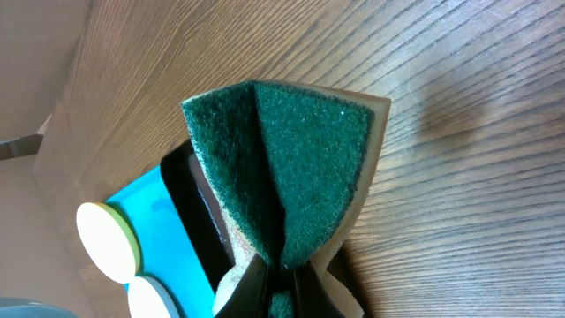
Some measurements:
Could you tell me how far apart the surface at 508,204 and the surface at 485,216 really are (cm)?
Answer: 1.6
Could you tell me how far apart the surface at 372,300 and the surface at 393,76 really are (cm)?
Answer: 20.3
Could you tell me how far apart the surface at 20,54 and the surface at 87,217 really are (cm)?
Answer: 33.1
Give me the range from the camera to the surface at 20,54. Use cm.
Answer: 47.5
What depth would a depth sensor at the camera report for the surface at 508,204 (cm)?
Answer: 18.4
